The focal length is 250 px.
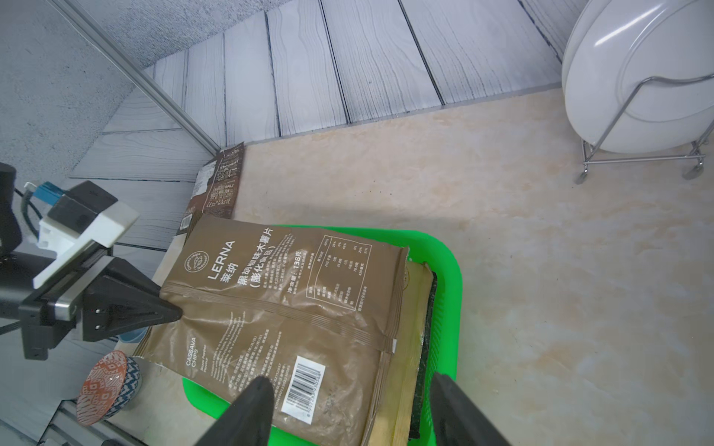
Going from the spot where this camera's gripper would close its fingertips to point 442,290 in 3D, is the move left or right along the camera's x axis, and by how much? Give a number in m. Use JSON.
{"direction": "right", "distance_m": 0.106}

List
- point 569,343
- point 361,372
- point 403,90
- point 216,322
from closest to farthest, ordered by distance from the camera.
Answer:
point 361,372
point 216,322
point 569,343
point 403,90

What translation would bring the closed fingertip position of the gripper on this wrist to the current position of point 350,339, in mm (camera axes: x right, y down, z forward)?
(-2, 39, 139)

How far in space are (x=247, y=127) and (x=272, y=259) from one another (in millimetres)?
601

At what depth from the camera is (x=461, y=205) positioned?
16.46 inches

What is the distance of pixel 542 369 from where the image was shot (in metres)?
0.294

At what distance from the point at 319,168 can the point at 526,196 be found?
16.02 inches

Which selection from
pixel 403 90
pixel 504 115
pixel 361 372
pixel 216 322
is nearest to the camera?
pixel 361 372

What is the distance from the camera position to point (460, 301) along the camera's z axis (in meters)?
0.272

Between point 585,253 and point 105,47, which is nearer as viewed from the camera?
point 585,253

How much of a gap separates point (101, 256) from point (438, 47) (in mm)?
586

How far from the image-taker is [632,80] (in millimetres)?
273

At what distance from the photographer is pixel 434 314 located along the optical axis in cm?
30.0

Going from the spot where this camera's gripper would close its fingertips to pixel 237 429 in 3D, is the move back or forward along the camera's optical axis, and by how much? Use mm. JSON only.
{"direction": "back", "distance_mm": 29}

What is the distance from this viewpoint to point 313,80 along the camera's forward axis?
58.0 cm

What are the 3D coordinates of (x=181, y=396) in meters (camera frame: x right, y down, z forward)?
(-0.311, 0.269, 0.456)

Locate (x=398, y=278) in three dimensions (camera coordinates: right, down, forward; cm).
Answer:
(4.9, 4.0, 26.4)

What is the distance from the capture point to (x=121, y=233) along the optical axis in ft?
0.748

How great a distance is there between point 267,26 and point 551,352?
2.335 feet

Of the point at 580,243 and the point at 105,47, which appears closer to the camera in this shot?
the point at 580,243

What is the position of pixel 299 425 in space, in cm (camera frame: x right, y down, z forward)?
(-4.6, 15.5, 22.0)

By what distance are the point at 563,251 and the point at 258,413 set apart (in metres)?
0.409

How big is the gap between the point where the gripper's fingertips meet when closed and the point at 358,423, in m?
0.159

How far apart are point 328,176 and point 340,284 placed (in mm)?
360

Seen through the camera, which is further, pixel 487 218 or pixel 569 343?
pixel 487 218

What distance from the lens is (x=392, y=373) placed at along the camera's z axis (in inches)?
10.38

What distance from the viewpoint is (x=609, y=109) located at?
0.968ft
